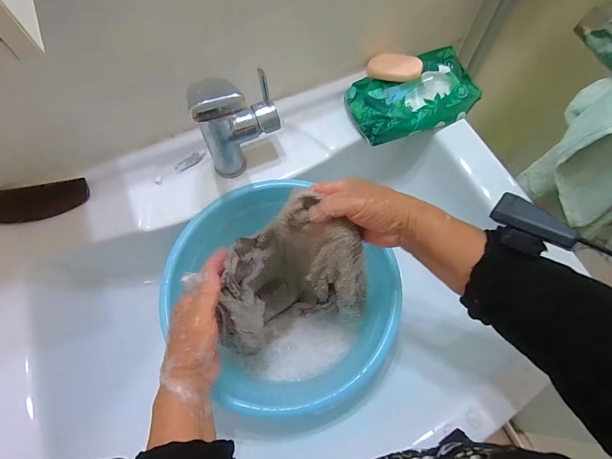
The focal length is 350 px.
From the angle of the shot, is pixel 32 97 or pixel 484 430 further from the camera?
pixel 32 97

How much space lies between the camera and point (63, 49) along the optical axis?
482mm

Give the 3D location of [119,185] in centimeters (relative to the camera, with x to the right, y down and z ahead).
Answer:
(-29.0, -6.9, 54.1)

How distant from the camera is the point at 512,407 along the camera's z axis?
0.40 meters

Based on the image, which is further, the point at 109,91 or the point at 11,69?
the point at 109,91

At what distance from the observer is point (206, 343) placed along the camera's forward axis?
13.44 inches

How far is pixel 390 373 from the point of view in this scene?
0.51 m

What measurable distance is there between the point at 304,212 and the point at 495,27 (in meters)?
0.55

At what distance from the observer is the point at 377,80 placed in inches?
23.72

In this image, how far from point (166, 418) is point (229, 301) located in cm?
13.5

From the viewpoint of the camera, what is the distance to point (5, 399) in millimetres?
408

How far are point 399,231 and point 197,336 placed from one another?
230 millimetres

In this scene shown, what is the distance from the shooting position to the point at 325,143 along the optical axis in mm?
608

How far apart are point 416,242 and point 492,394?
221mm

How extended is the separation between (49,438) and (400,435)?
417 mm

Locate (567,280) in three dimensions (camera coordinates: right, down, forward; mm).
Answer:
(228, 45, 301)

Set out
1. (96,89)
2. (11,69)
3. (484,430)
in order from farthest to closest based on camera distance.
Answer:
(96,89), (11,69), (484,430)

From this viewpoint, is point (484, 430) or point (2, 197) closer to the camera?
point (484, 430)

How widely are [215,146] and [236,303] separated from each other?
0.23 metres

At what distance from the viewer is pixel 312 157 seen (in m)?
0.57

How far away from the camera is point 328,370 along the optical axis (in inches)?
21.04

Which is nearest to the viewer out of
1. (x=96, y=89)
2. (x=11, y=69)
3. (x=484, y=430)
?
(x=484, y=430)

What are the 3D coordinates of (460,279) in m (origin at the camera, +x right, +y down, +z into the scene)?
(0.153, 0.049, 0.342)
